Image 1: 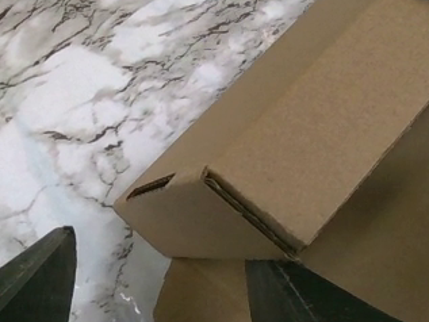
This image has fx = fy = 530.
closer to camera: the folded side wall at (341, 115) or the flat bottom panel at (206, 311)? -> folded side wall
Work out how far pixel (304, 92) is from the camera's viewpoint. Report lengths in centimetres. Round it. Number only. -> 11
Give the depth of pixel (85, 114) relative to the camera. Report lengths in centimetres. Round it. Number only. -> 20
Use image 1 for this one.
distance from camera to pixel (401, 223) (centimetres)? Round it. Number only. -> 19
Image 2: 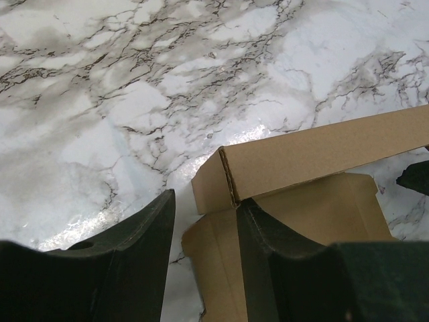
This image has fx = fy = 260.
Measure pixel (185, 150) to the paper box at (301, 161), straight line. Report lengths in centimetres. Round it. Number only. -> 10
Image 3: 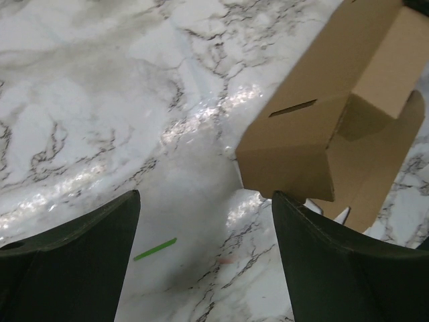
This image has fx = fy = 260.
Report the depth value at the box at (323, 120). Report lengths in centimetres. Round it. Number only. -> 12
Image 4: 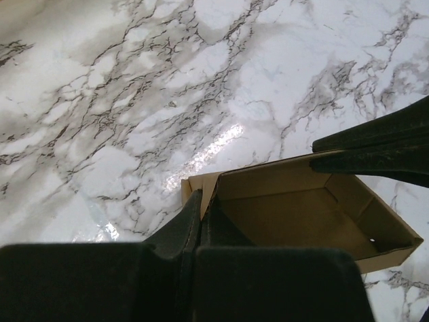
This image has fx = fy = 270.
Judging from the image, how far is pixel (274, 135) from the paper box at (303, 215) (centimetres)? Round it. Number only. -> 8
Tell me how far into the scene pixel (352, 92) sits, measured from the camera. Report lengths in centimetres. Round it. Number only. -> 27
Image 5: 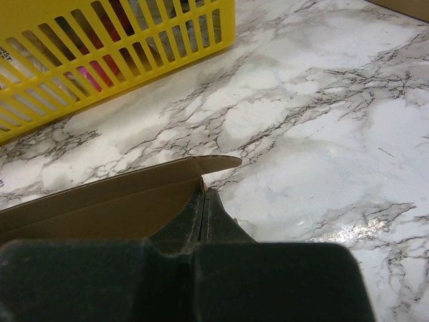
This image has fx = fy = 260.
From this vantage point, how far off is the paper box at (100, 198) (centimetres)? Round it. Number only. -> 14
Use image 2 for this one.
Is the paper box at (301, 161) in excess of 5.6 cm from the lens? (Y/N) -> Y.
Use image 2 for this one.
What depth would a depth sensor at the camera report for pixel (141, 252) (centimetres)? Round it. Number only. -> 8
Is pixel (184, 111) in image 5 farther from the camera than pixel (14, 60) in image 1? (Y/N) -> Y.
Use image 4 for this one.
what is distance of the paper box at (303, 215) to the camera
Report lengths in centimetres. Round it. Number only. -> 19
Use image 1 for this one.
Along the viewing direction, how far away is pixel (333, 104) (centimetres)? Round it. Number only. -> 11
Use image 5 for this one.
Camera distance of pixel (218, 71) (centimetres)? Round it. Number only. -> 31
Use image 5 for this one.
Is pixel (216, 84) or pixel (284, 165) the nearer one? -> pixel (284, 165)
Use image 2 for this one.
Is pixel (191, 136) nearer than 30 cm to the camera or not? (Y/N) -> Y.
